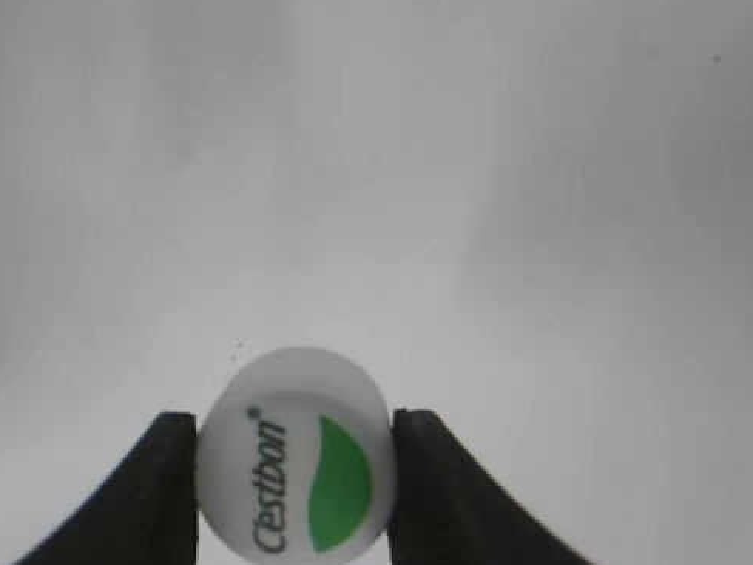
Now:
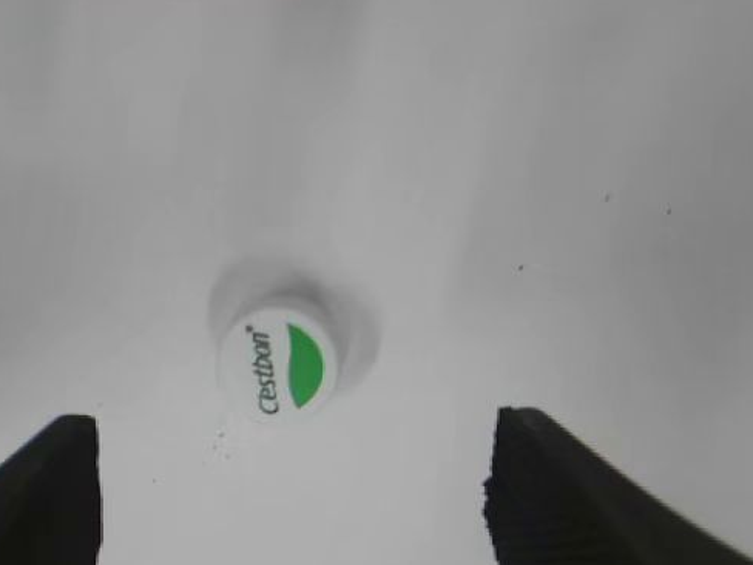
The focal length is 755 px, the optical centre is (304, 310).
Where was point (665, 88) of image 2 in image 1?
out of view
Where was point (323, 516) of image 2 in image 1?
hidden
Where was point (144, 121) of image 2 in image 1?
[112, 29]
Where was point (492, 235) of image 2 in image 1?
[518, 132]
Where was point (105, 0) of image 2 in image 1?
out of view
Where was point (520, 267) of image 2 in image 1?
[551, 167]
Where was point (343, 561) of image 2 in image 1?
hidden
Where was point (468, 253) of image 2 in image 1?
[490, 156]
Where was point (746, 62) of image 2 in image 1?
out of view
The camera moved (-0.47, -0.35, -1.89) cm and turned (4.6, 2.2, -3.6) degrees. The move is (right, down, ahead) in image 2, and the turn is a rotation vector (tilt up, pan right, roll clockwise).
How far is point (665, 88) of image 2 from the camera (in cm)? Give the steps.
Match in image 1: out of view, so can't triangulate
Estimated depth: about 16.8 cm
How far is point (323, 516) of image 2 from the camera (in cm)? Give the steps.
Match in image 1: hidden, so can't triangulate
Estimated depth: about 20.8 cm
